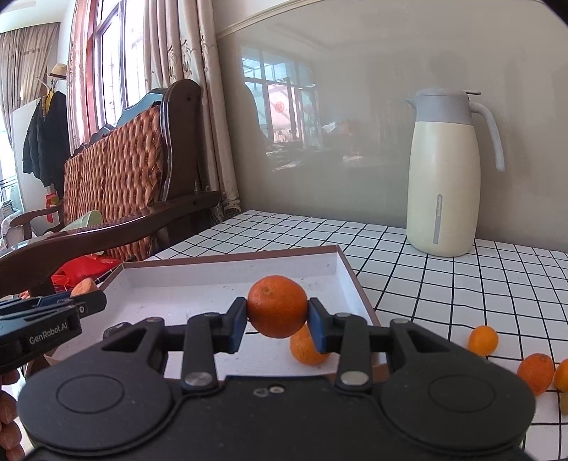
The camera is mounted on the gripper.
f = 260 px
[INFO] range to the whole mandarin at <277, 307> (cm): 12.8
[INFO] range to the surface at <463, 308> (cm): 25.8
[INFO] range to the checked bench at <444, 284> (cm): 31.1
